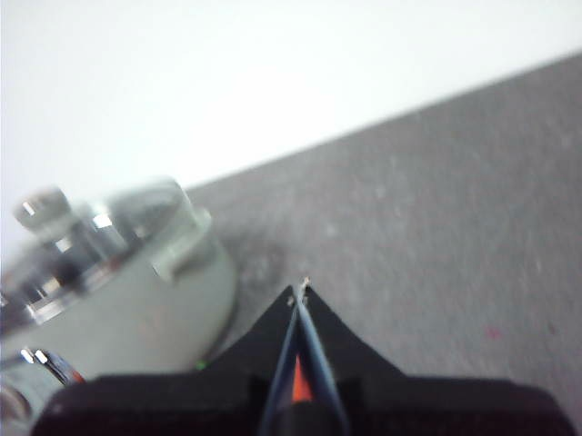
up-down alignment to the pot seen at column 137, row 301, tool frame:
Down: 0.11 m
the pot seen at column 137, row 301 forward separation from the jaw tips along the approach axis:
0.17 m
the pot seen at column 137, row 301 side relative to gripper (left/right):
Left
